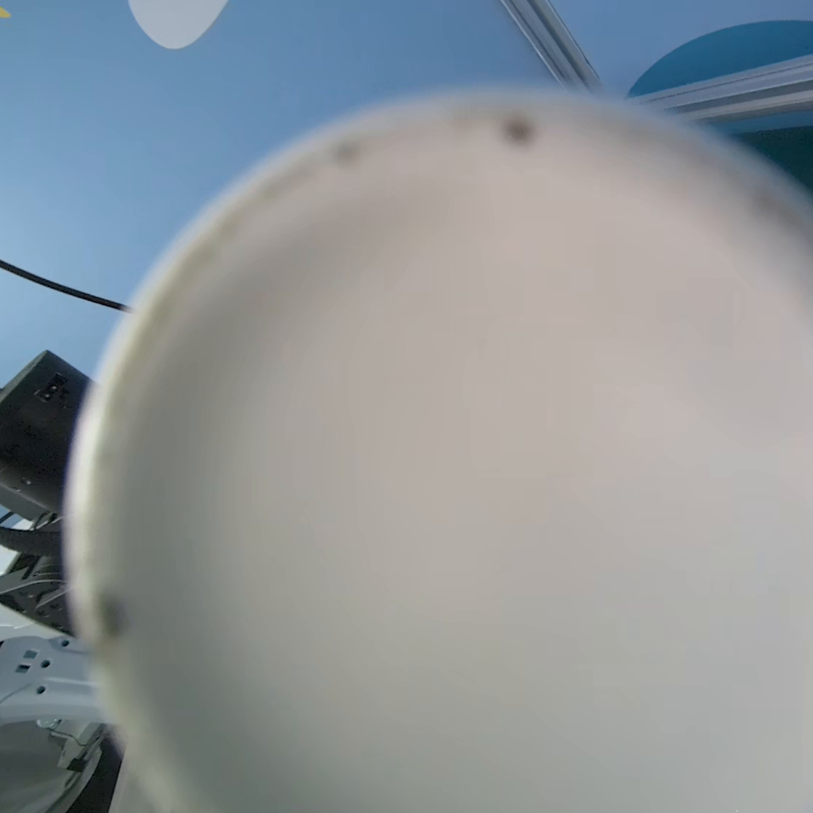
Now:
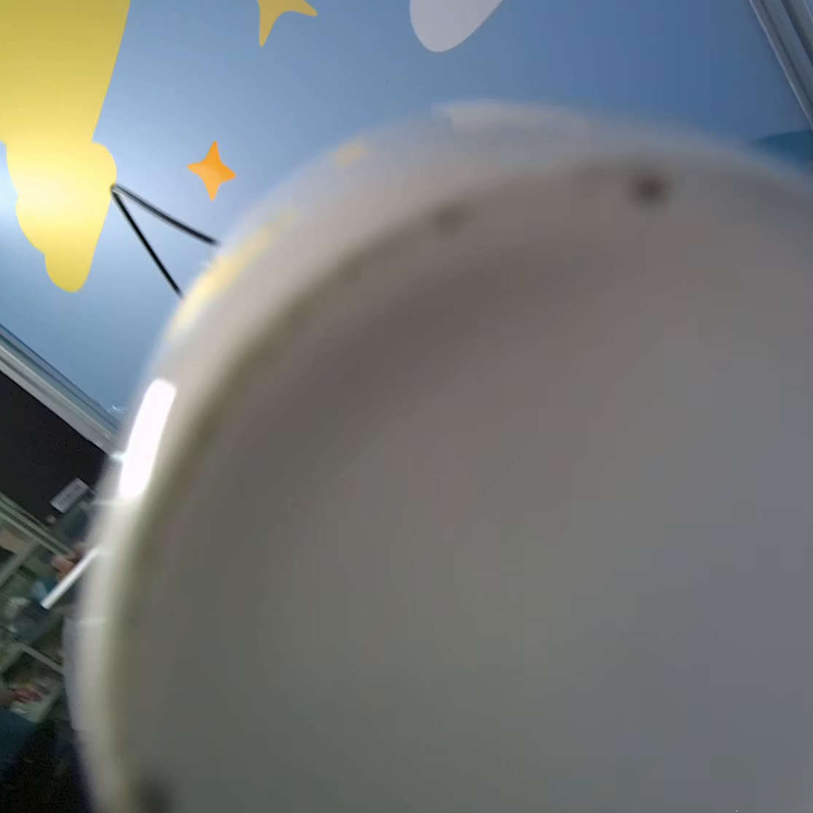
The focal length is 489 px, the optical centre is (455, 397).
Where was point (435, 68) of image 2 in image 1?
[170, 66]
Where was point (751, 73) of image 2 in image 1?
[498, 43]
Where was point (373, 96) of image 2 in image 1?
[107, 105]
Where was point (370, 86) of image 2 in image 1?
[99, 94]
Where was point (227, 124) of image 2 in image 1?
out of view
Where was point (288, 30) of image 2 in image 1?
out of view
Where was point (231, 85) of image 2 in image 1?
out of view
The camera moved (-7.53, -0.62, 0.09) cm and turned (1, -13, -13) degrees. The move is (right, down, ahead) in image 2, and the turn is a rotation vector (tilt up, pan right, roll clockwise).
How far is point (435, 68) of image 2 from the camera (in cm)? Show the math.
In image 1: (170, 66)
Lens distortion: small, but non-square pixels can throw off triangulation
Depth by eye ≈ 58.8 cm
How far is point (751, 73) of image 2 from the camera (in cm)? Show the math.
In image 1: (498, 43)
Lens distortion: small, but non-square pixels can throw off triangulation
Depth by eye ≈ 60.0 cm
